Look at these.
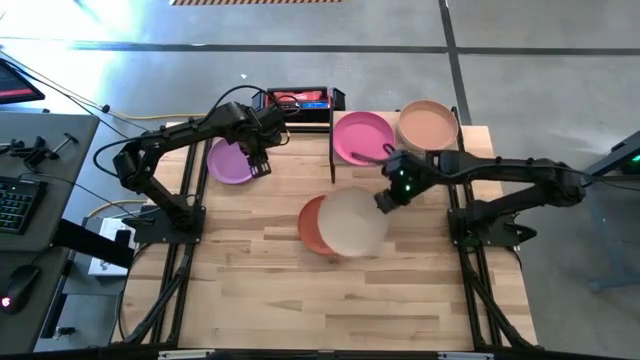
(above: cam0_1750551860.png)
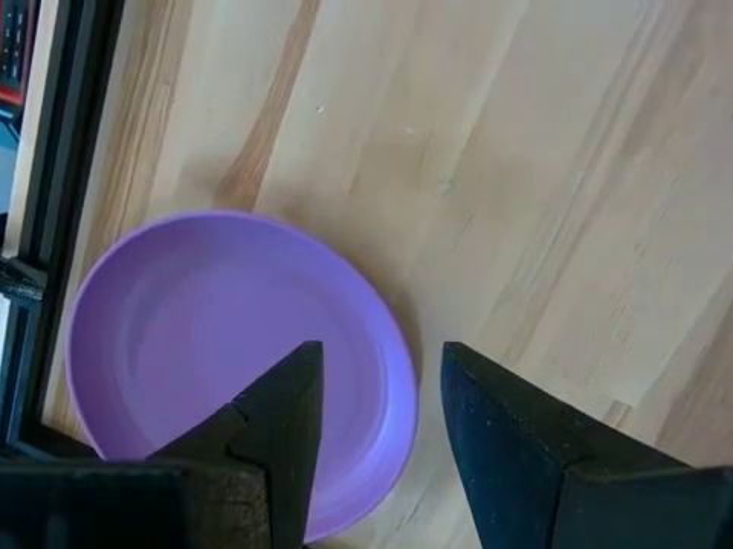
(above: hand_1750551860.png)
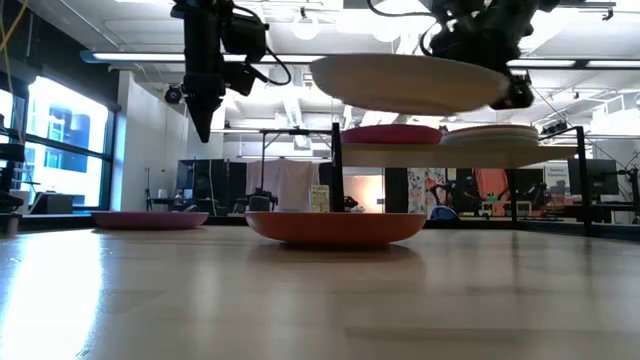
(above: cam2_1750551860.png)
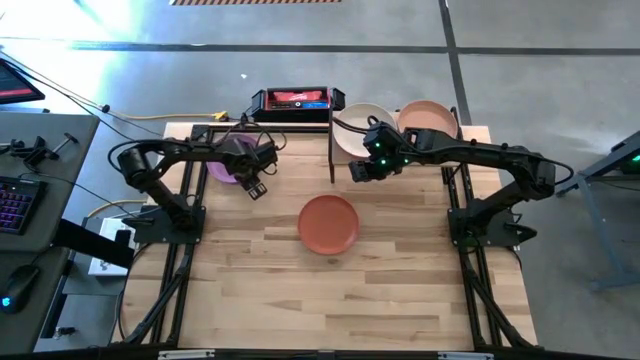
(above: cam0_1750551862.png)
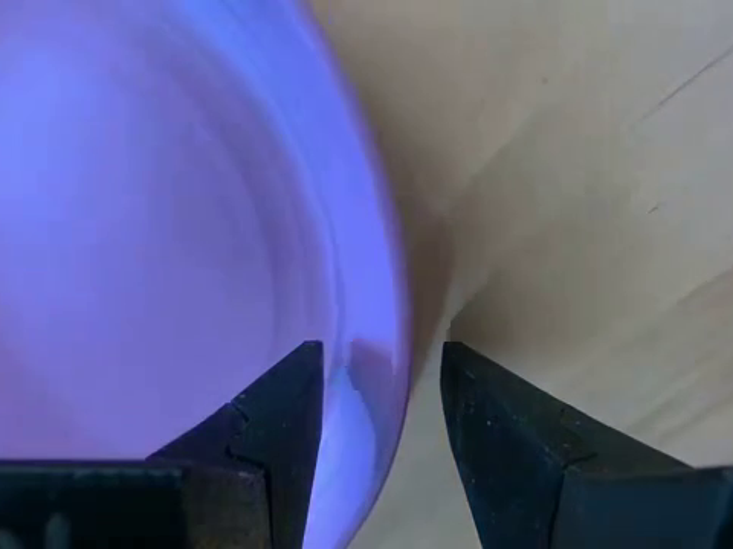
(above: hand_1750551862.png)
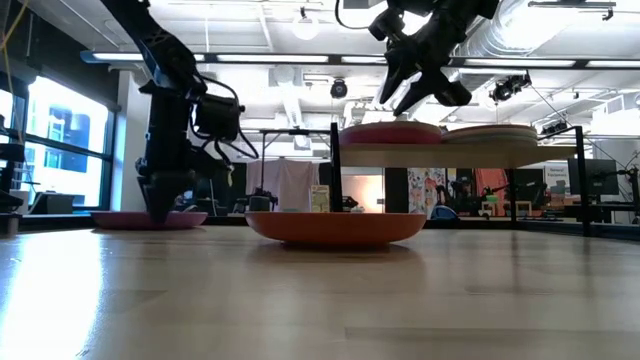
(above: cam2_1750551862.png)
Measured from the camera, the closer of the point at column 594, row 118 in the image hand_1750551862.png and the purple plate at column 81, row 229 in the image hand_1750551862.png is the point at column 594, row 118 in the image hand_1750551862.png.
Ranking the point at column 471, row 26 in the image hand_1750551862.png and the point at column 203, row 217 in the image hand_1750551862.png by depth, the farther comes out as the point at column 203, row 217 in the image hand_1750551862.png.
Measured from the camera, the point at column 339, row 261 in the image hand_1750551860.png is 9.5 inches away.
